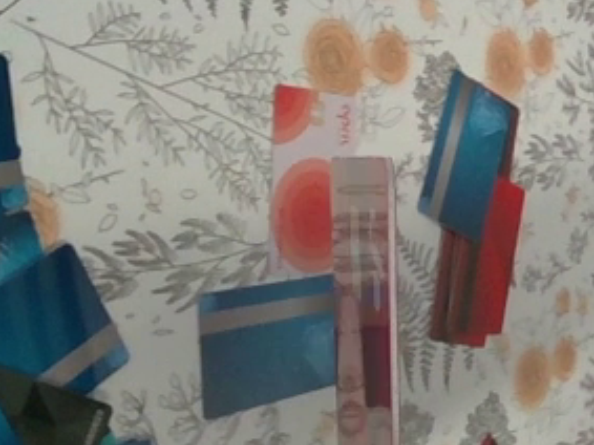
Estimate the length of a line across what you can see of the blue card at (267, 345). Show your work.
Physical size ≈ 5.2 cm
Opposite edges: (259, 287), (276, 399)
Size in the image = √((276 − 259)² + (399 − 287)²) = 113 px
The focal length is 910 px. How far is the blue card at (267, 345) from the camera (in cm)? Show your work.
Distance = focal length × physical size / size in the image = 910 × 5.2 / 113 = 41.9 cm
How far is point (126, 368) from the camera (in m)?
0.35
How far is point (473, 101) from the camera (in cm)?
51.6
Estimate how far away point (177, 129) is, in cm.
36.9
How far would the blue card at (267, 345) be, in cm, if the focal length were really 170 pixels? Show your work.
Distance = focal length × physical size / size in the image = 170 × 5.2 / 113 = 7.8 cm
